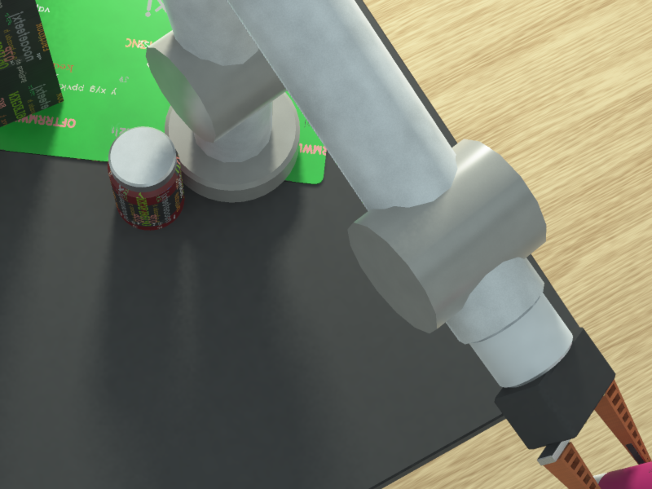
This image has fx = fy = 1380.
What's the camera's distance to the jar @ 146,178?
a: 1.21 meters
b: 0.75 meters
a
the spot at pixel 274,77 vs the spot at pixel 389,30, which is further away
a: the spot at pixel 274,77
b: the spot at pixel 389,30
b
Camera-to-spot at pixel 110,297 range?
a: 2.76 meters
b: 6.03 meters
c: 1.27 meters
c
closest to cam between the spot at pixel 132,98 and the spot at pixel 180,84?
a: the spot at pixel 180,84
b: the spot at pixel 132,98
a
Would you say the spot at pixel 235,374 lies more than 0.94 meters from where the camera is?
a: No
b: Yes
b
